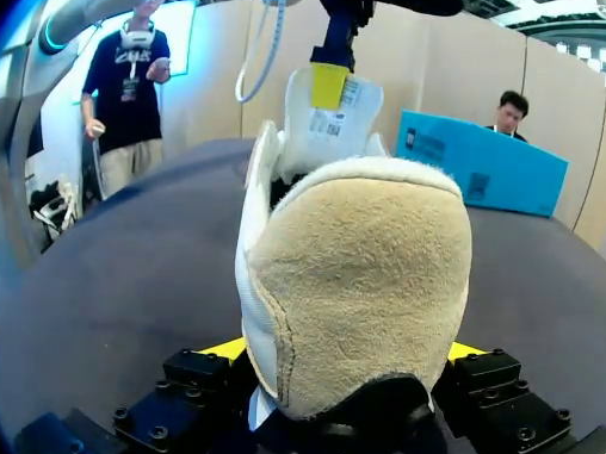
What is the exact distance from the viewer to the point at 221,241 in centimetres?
24.9

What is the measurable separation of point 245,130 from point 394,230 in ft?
6.797

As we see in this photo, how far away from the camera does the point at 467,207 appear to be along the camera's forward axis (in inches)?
13.94

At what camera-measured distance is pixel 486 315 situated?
5.98 inches

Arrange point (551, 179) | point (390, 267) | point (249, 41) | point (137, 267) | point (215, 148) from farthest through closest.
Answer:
point (249, 41) → point (215, 148) → point (551, 179) → point (137, 267) → point (390, 267)

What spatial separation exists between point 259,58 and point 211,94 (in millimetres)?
474

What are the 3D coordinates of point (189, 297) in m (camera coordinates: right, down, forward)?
(-0.090, 0.052, 0.177)

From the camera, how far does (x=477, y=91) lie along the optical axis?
1.335 metres

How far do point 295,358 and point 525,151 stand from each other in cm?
49.1

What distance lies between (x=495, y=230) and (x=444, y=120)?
23.4 cm

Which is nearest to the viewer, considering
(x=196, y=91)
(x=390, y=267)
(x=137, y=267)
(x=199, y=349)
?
(x=390, y=267)

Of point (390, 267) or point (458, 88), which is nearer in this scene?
point (390, 267)

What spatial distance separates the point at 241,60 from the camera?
1.659 m

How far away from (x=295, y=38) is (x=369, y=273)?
1912mm

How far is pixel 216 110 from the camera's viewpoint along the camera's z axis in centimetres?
182.6

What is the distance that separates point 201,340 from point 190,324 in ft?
0.057

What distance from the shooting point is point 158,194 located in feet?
1.234

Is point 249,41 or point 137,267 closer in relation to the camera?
point 137,267

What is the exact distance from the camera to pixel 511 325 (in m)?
0.137

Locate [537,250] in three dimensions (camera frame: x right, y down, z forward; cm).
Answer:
(32.4, 2.7, 23.6)

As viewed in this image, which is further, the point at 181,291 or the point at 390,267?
the point at 181,291

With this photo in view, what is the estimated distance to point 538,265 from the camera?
0.207 metres

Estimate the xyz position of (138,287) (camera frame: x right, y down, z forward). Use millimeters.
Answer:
(-146, 48, 182)
